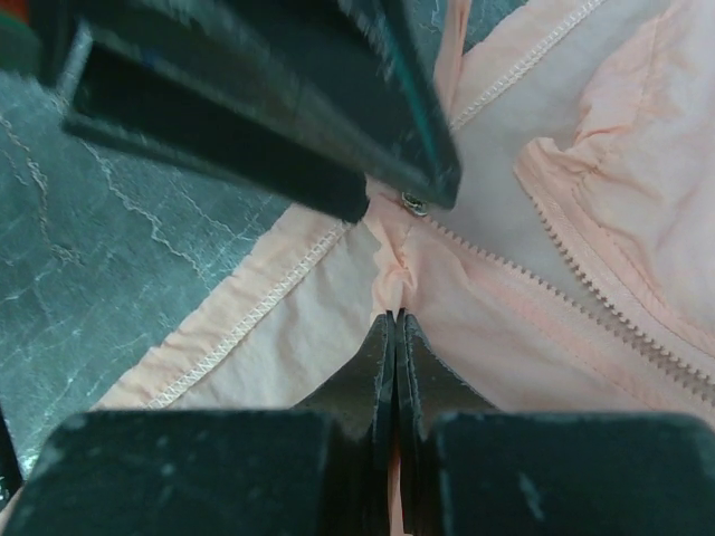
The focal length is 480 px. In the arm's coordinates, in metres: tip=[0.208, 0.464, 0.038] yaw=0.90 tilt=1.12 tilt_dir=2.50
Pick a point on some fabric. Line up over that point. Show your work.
Fabric: at (663, 290)
Going straight down, the gripper lands at: (401, 331)
Gap right in the picture ≈ 0.091 m
Gap up in the picture ≈ 0.014 m
Picture right, in the arm's axes = (cos(yaw), sin(yaw)) = (cos(0.90), sin(0.90)) = (0.622, 0.783)
Picture up, in the arm's axes = (-sin(yaw), cos(yaw)) = (-0.783, 0.622)
Move = gap right × picture right + gap up × picture up = 0.091 × (0.622, 0.783) + 0.014 × (-0.783, 0.622) = (0.046, 0.080) m
Goal = tip + move = (0.208, 0.464) + (0.046, 0.080) = (0.254, 0.544) m
Distance to move = √(0.046² + 0.080²) = 0.092 m
Lined up to begin with (within 0.02 m)? 0.092 ≥ 0.02, so no
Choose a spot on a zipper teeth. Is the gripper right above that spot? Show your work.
Zipper teeth: at (678, 371)
Going straight down, the gripper lands at: (401, 331)
Gap right in the picture ≈ 0.093 m
Gap up in the picture ≈ -0.014 m
Picture right, in the arm's axes = (cos(yaw), sin(yaw)) = (cos(0.90), sin(0.90)) = (0.622, 0.783)
Picture up, in the arm's axes = (-sin(yaw), cos(yaw)) = (-0.783, 0.622)
Move = gap right × picture right + gap up × picture up = 0.093 × (0.622, 0.783) + (-0.014) × (-0.783, 0.622) = (0.069, 0.064) m
Goal = tip + move = (0.208, 0.464) + (0.069, 0.064) = (0.277, 0.528) m
Distance to move = √(0.069² + 0.064²) = 0.094 m
Lined up (within 0.02 m)? 0.094 ≥ 0.02, so no
